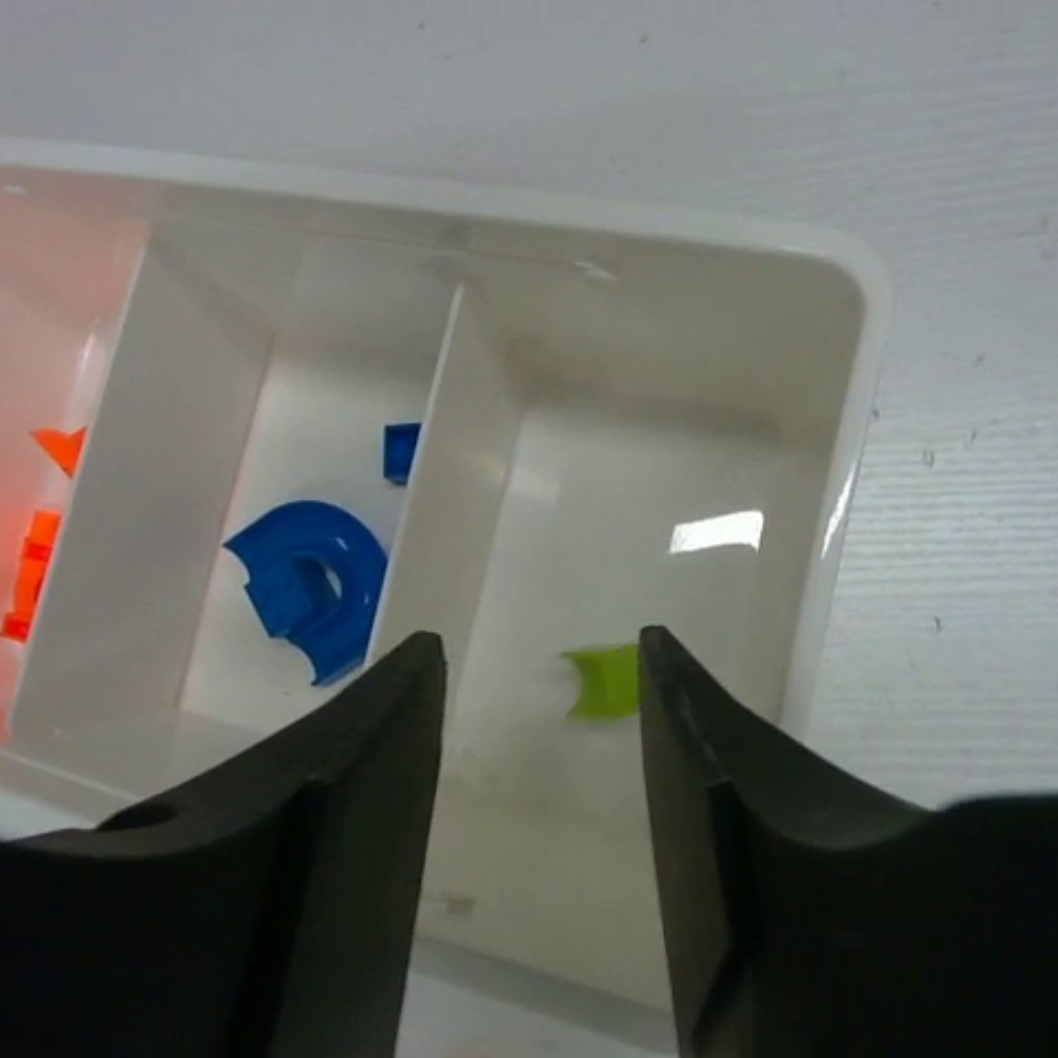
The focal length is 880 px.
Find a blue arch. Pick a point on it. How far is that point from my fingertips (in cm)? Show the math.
Where the fingertips would meet: at (540, 648), depth ≈ 14.9 cm
Blue arch: at (311, 585), depth ≈ 24.4 cm
Ahead = object depth - fingertip depth = 24.4 - 14.9 = 9.5 cm
Right of the fingertips ≈ -6.7 cm
Down from the fingertips ≈ -0.5 cm
Straight-line distance = √(ahead² + right² + down²) = √(9.5² + (-6.7)² + (-0.5)²) = 11.6 cm
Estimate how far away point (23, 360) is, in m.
0.275
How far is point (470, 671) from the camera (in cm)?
24.7
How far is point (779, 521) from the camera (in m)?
0.234
